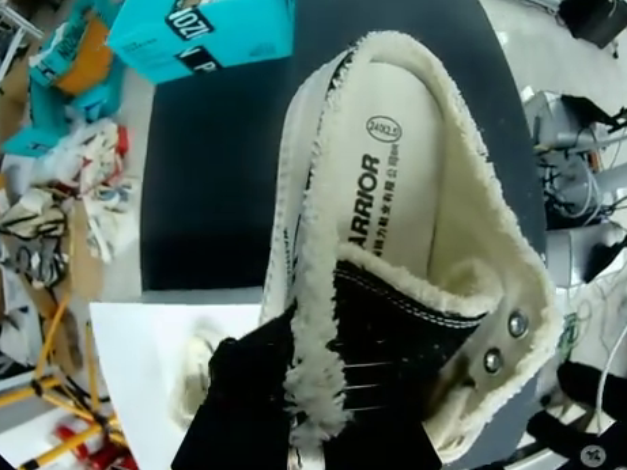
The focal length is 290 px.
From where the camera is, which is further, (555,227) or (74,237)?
(74,237)

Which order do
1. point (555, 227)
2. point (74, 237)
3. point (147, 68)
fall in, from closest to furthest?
1. point (147, 68)
2. point (555, 227)
3. point (74, 237)

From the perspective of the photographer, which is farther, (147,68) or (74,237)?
(74,237)

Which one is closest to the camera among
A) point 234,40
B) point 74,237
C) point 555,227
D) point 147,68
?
point 234,40

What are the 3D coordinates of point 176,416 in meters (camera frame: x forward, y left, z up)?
(0.323, 0.196, -0.270)

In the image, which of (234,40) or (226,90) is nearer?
(234,40)

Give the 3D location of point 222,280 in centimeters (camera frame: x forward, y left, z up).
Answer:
(41.3, 13.6, -7.0)

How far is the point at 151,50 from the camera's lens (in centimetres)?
33.8

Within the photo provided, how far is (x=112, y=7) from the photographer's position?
0.974m

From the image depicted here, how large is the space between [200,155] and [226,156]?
0.156ft

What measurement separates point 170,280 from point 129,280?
1073 millimetres

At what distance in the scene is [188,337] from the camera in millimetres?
406

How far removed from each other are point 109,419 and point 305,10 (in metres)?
1.563

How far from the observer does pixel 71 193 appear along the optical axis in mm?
1160

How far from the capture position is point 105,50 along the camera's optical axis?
999 millimetres

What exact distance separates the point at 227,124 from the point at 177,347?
37.6 cm

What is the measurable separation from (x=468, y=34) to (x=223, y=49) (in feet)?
1.479

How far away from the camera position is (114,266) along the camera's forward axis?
48.02 inches

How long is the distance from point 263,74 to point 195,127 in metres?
0.146

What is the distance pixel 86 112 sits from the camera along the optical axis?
114.3cm

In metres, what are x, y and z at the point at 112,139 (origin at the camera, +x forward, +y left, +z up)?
(1.173, 1.055, 0.483)

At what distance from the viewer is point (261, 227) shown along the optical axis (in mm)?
410

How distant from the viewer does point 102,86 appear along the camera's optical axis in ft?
3.606
